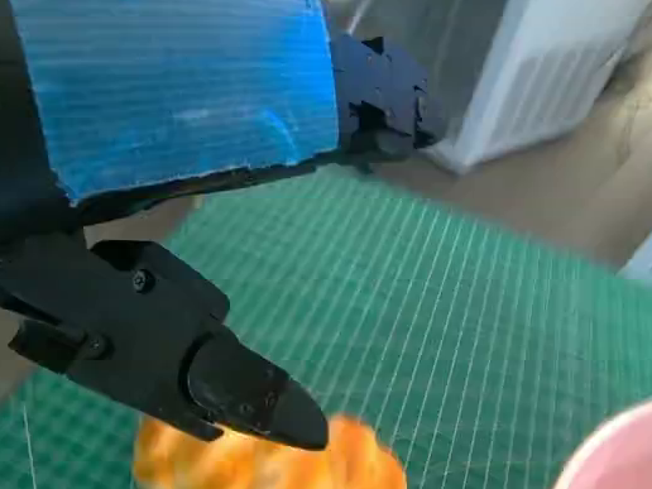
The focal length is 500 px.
Distance of the spot at pixel (x=264, y=250) from camera < 5 inches? no
How do the spot at pixel (x=547, y=440) and the spot at pixel (x=631, y=447) compare, which is closer to the camera? Reply in plain English. Comparing how far the spot at pixel (x=547, y=440) and the spot at pixel (x=631, y=447) are from the camera, the nearer is the spot at pixel (x=631, y=447).
Could you tell me how far apart the spot at pixel (x=336, y=196) and the spot at pixel (x=445, y=434) really are? No need to be exact. Reply in plain English. The real-world distance between the spot at pixel (x=336, y=196) and the spot at pixel (x=445, y=434) is approximately 7 inches.
Guess how far the spot at pixel (x=336, y=196) is from the lens. No need to be exact. Reply in plain English. The scene depth at the spot at pixel (x=336, y=196) is 14 inches.
Work out how far the spot at pixel (x=319, y=214) is from the camera's viewpoint. No need to be exact. Reply in plain English. In this image, the depth of the spot at pixel (x=319, y=214) is roughly 13 inches.
How far off is the spot at pixel (x=307, y=332) from whoever took this picture? No need to be exact. Reply in plain English. From where the picture was taken, the spot at pixel (x=307, y=332) is about 11 inches away.
Estimate the camera's range to the spot at pixel (x=445, y=434). No need to be exact. Reply in plain English. The spot at pixel (x=445, y=434) sits 10 inches from the camera.
